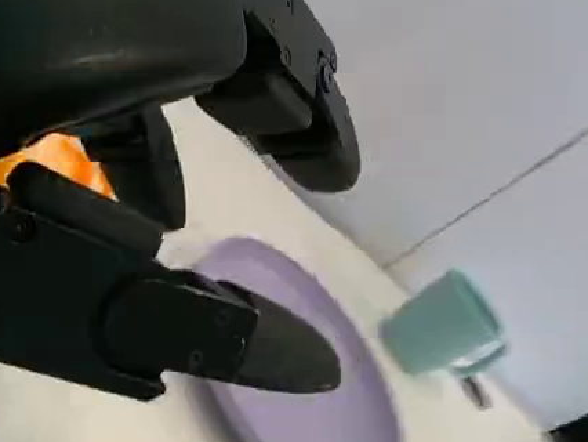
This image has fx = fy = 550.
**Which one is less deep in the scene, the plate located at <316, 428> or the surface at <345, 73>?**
The plate located at <316, 428>

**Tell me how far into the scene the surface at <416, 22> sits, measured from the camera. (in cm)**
55.6 centimeters

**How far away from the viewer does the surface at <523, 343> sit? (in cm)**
75.0 centimeters

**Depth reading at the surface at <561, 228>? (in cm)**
65.3 centimeters

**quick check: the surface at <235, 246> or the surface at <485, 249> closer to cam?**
The surface at <235, 246>

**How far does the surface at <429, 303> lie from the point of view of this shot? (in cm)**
54.8 centimeters

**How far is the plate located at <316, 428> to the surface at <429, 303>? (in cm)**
21.5 centimeters

